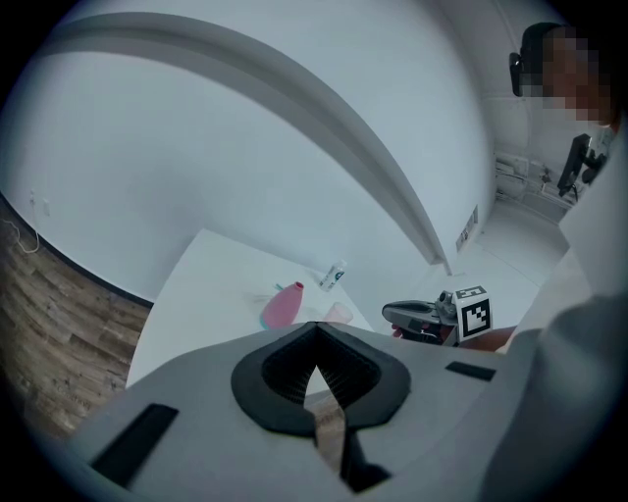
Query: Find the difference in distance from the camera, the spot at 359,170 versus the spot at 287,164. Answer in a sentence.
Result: Seen from the camera, the spot at 359,170 lies further off than the spot at 287,164 by about 12.3 cm.
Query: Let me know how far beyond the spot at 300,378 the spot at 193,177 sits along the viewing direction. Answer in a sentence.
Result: The spot at 193,177 is more remote from the camera than the spot at 300,378 by 39.0 cm.
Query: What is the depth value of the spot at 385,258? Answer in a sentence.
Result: The spot at 385,258 lies at roughly 112.6 cm from the camera.
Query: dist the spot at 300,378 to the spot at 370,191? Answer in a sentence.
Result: Going straight from the spot at 300,378 to the spot at 370,191 covers 89.2 cm.
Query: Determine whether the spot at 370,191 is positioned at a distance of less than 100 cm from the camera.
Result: yes
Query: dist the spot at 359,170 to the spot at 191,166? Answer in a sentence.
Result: The Euclidean distance from the spot at 359,170 to the spot at 191,166 measures 79.0 cm.
